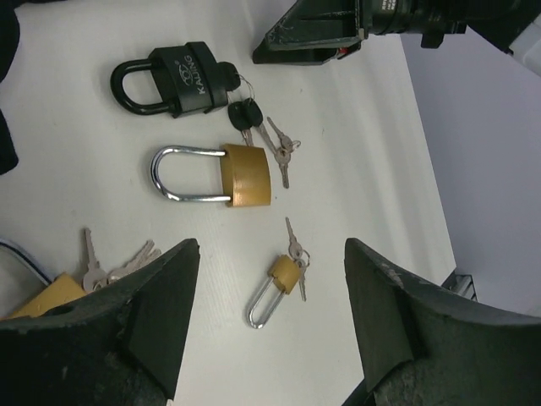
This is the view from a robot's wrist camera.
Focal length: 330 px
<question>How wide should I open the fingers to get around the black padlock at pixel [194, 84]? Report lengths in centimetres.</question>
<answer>5.2 cm</answer>
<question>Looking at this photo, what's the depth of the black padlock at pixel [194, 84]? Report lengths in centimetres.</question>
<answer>26.0 cm</answer>
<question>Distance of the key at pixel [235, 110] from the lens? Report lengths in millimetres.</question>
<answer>316 mm</answer>
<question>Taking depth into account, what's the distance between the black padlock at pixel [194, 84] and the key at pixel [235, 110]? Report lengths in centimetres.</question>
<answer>6.1 cm</answer>
